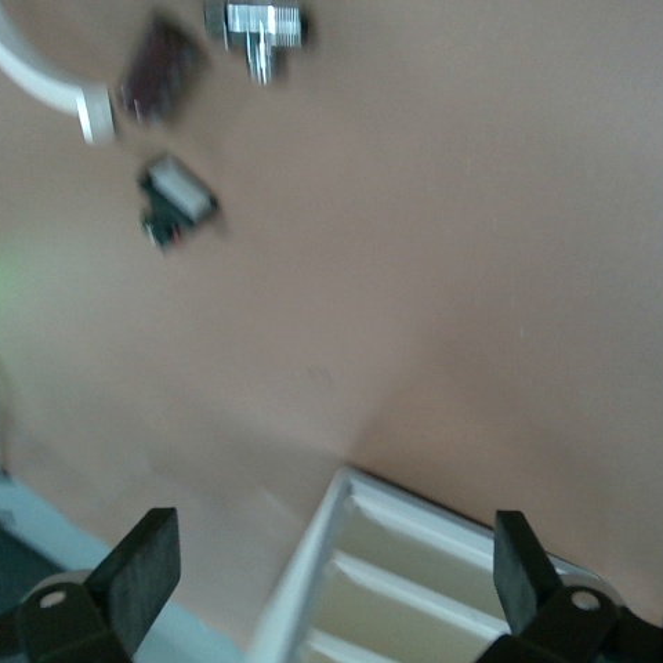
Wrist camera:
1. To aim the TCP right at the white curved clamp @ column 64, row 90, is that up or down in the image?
It's up.
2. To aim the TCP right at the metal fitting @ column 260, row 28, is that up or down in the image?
It's up.
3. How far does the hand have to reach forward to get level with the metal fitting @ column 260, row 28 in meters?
0.158 m.
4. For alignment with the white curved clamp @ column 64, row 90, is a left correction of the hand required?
yes
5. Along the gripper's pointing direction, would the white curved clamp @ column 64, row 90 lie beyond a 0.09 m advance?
yes
